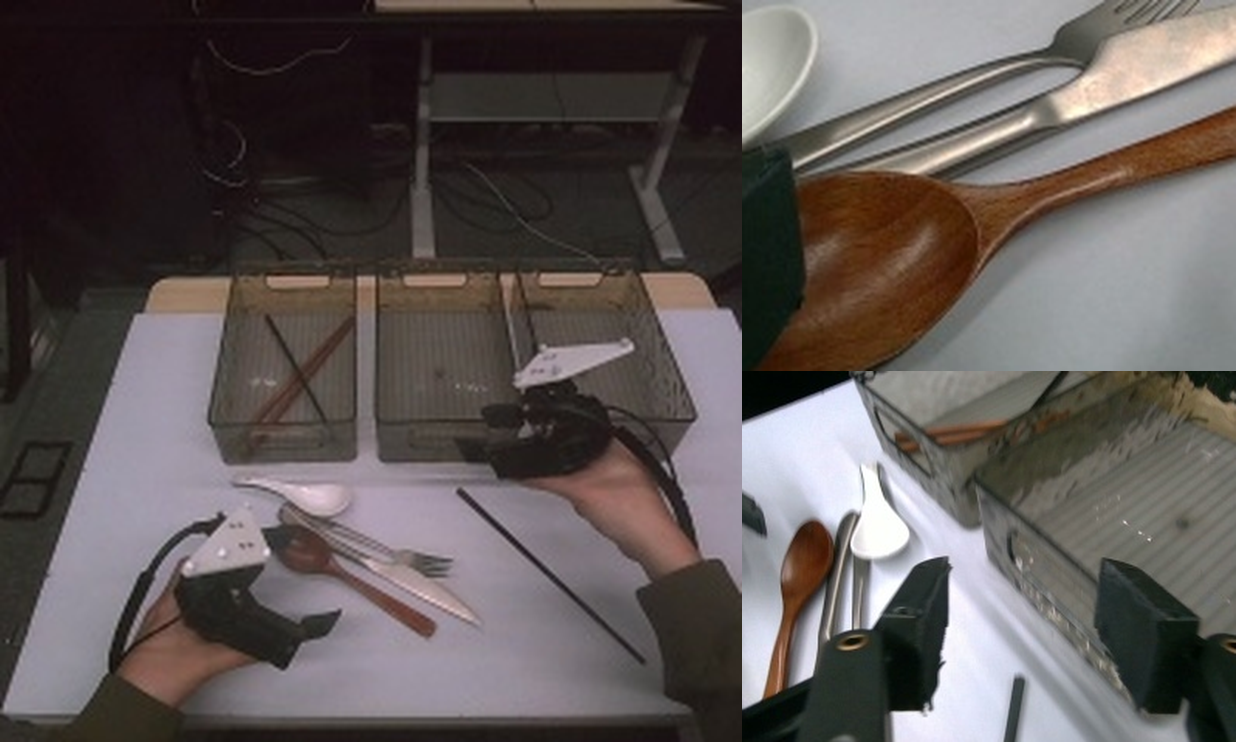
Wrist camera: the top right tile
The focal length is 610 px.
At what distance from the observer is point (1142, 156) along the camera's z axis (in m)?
0.152

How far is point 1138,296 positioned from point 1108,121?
0.169 feet

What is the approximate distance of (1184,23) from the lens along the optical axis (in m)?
0.179

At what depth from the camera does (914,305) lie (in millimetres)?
130

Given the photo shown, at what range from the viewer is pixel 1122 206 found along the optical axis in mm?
153

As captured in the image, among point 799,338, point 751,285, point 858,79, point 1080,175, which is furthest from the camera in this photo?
point 858,79

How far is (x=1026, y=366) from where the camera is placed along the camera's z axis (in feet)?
0.428

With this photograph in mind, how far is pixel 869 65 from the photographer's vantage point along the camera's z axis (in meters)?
0.178

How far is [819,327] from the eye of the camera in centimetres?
12.7

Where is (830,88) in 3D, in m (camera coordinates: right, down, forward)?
(-0.044, -0.027, 0.172)

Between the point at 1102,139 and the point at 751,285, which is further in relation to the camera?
the point at 1102,139

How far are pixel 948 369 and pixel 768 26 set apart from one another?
0.320 ft

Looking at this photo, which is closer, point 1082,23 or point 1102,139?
point 1102,139

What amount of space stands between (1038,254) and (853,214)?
0.043 meters

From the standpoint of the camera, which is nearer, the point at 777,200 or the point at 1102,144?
the point at 777,200

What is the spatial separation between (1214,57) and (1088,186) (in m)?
0.066

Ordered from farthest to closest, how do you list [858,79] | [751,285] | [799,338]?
[858,79] → [799,338] → [751,285]

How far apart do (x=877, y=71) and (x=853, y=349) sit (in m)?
0.083

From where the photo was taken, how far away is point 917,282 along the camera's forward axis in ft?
0.435

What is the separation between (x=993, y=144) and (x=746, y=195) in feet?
0.294

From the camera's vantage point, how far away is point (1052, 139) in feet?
0.537

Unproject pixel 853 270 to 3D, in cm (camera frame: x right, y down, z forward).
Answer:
(-2.8, 1.8, 13.4)

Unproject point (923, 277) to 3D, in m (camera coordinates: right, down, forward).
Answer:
(-0.014, 0.019, 0.133)
